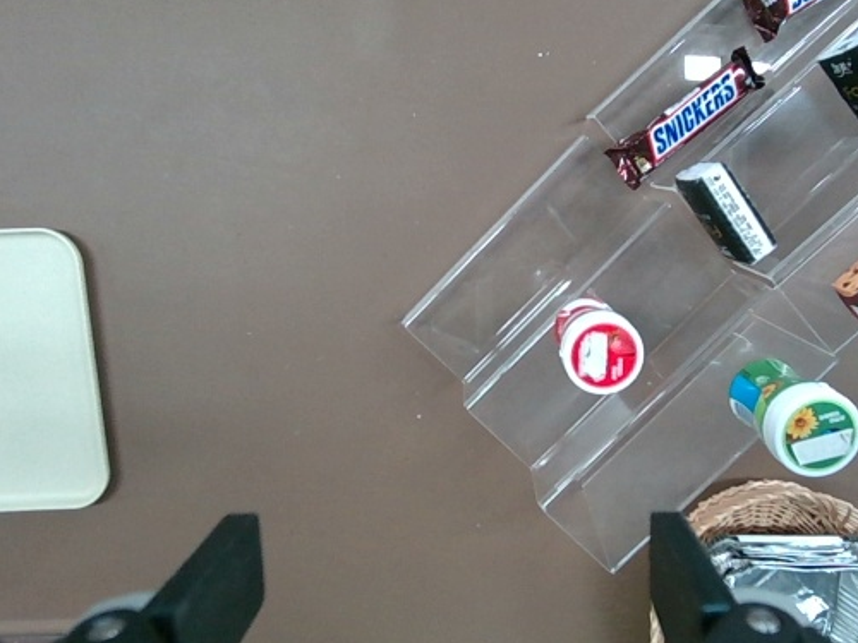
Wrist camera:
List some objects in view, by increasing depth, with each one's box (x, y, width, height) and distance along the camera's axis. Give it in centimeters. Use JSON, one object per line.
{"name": "red and white container", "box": [554, 297, 91, 97], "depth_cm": 41.2}
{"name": "chocolate bar", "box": [676, 163, 100, 101], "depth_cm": 42.5}
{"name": "chocolate bar", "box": [606, 46, 158, 143], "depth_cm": 50.6}

